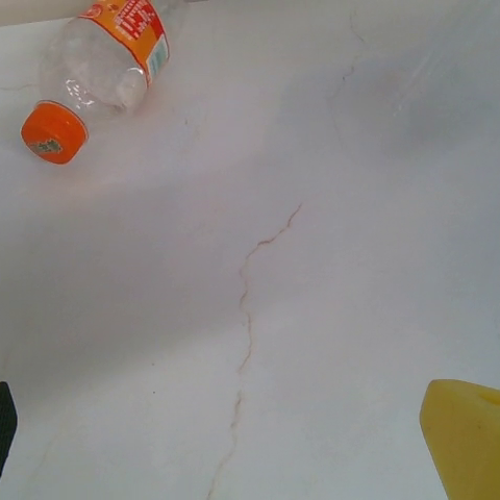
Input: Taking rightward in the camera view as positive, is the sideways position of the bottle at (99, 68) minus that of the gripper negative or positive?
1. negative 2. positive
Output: 1.
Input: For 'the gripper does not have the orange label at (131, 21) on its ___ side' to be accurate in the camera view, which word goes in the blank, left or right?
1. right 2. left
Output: 1.
